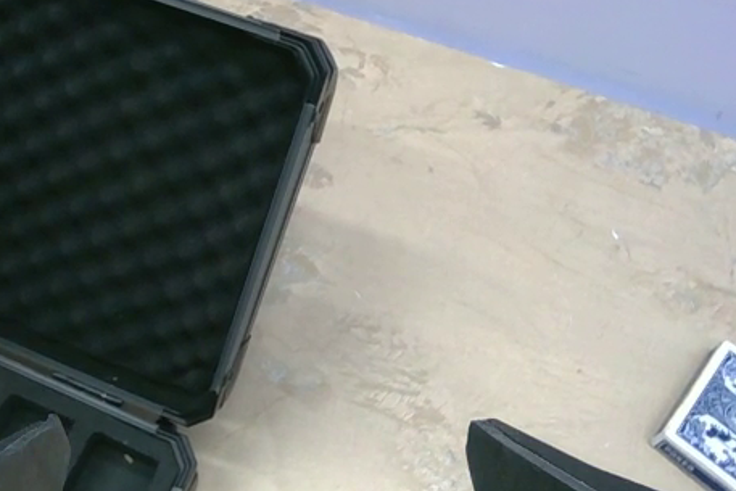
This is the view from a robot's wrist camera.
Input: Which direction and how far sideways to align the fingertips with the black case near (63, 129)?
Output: Left by 11.0 cm
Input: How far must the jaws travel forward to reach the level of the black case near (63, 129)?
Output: 24.3 cm
